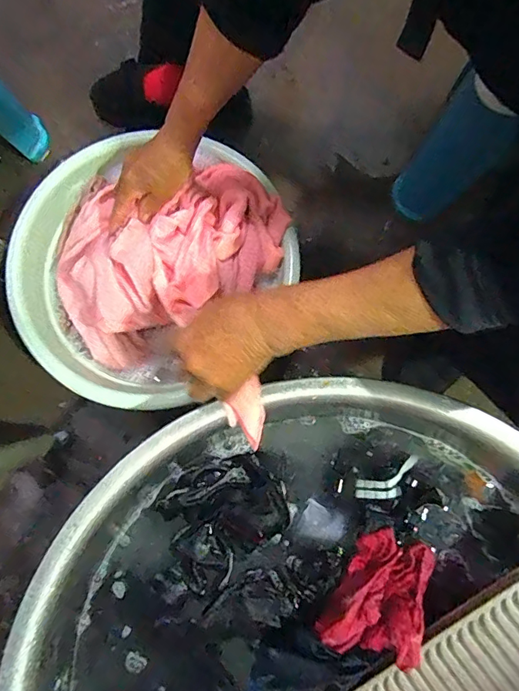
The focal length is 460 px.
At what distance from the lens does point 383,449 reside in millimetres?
547

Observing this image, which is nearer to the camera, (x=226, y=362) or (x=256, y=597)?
(x=226, y=362)

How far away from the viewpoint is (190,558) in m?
0.532

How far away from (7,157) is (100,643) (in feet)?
2.434

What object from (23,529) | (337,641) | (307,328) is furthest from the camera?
(23,529)

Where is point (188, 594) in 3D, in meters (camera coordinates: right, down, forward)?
(-0.081, 0.284, 0.522)

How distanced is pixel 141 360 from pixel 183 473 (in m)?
0.165

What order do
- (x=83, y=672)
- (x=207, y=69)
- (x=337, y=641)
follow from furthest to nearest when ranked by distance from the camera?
(x=83, y=672), (x=337, y=641), (x=207, y=69)

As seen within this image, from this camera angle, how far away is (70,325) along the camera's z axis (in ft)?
2.051

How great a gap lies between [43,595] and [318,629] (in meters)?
0.284

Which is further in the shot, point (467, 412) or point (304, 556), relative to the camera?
point (304, 556)

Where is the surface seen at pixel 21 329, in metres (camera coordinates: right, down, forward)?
(-0.296, -0.020, 0.574)

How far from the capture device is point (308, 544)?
53.6 centimetres

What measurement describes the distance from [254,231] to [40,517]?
0.502m

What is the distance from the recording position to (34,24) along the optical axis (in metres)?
0.846

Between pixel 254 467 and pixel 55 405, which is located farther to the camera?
pixel 55 405

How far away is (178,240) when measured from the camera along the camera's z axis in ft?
1.820

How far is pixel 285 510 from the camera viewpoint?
53.1 cm

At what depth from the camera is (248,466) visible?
54.8 cm

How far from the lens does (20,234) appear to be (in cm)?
60.0

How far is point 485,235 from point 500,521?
1.081ft

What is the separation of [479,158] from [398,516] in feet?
1.503

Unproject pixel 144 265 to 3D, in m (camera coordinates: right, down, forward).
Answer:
(-0.133, -0.094, 0.536)
